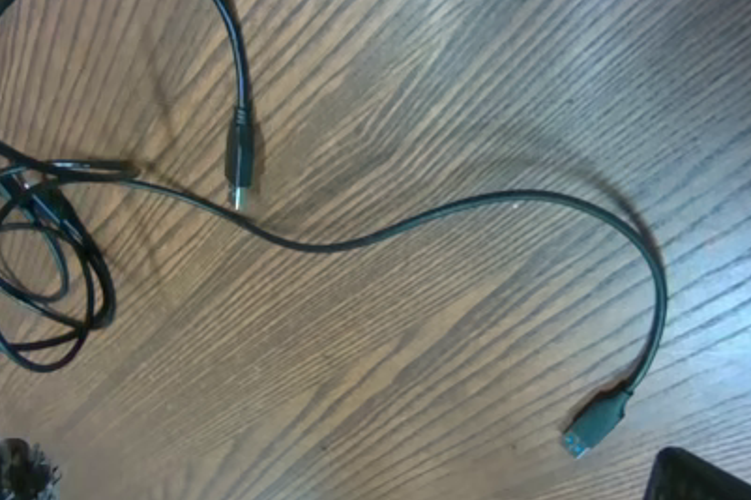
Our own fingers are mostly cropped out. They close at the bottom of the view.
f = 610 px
the small connector at pixel (603, 414) forward offset from the gripper tips along the approach axis:
6.0 inches
the small connector at pixel (603, 414) horizontal side vs hand:
Right
